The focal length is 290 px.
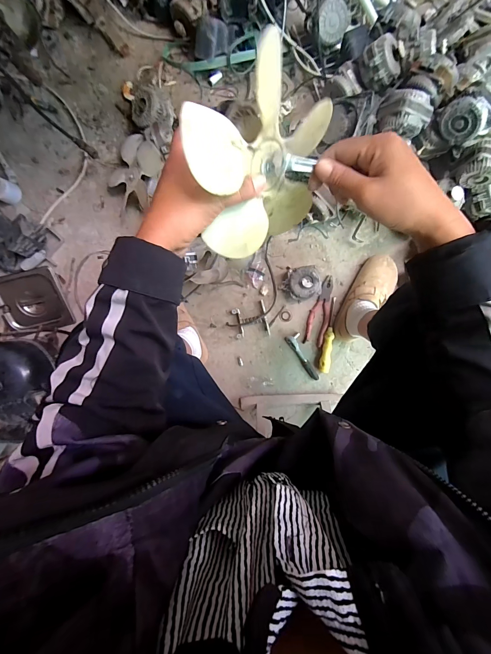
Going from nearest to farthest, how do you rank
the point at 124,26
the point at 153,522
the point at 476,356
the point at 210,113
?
the point at 153,522 < the point at 210,113 < the point at 476,356 < the point at 124,26

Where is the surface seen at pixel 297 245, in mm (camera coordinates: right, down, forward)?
(139, -216, 774)

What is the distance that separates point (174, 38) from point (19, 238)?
592 mm

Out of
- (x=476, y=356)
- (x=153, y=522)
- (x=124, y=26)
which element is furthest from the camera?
(x=124, y=26)

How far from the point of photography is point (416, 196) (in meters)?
0.251

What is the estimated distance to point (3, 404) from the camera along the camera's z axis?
1.975 ft

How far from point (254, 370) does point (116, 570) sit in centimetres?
66.7

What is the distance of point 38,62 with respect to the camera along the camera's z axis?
671 millimetres

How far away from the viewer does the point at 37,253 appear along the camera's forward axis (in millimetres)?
728

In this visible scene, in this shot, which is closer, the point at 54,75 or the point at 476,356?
the point at 476,356

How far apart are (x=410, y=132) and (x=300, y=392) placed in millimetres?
652

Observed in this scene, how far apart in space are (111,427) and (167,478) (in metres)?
0.113

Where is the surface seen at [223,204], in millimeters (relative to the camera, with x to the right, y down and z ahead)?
(-21, -118, 280)

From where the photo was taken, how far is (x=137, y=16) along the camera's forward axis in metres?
0.691

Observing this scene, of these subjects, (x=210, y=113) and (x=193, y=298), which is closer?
(x=210, y=113)

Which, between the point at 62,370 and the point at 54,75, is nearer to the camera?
the point at 62,370

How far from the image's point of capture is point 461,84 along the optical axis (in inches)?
23.52

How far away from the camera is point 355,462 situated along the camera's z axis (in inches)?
8.16

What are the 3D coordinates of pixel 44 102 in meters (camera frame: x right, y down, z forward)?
(-0.474, -0.529, 0.688)

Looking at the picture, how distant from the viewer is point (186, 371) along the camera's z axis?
398mm

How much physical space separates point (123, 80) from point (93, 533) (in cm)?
90.1

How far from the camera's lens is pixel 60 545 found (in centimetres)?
13.4

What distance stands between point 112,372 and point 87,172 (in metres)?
0.671
